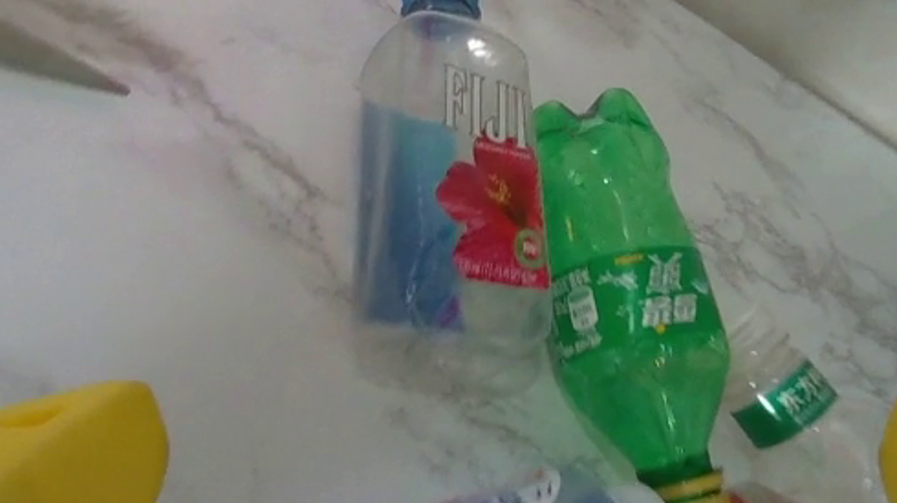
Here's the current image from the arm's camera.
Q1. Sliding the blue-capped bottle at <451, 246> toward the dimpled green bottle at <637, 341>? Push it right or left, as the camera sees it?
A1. right

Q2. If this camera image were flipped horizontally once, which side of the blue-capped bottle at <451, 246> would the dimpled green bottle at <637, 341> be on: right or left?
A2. left

